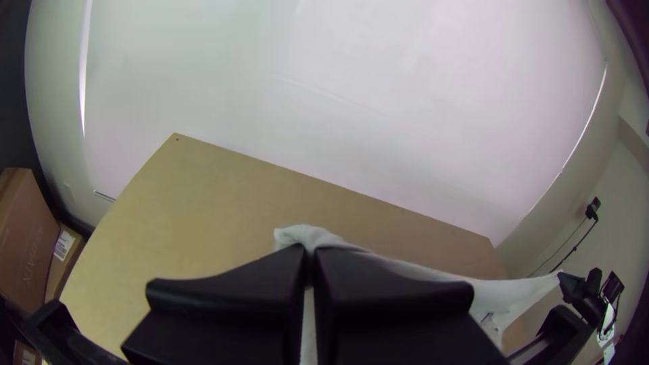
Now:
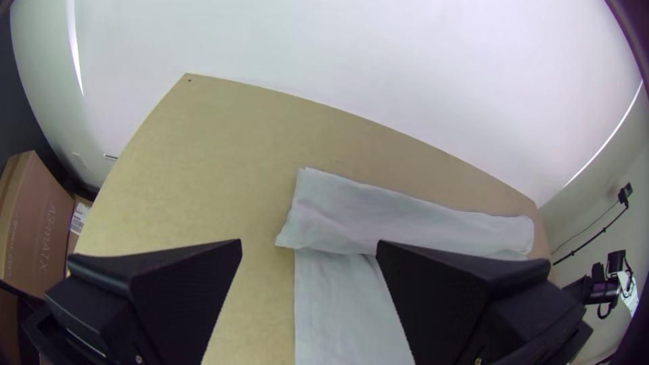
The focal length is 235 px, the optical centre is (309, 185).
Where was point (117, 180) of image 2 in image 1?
[121, 207]
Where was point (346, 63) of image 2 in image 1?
[297, 133]
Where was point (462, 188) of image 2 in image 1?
[401, 231]
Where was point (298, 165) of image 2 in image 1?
[255, 211]
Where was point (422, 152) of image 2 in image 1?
[362, 203]
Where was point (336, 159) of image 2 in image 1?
[285, 208]
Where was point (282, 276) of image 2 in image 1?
hidden
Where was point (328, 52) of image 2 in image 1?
[283, 125]
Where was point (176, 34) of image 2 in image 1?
[170, 100]
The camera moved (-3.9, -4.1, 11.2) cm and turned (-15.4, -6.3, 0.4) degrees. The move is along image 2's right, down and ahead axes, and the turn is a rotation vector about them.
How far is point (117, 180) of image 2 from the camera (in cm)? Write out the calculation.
In image 1: (121, 207)
Lens distortion: too large to triangulate
Depth: about 23.4 cm
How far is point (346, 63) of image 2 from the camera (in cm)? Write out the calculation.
In image 1: (297, 133)
Lens distortion: too large to triangulate
Depth: about 37.5 cm
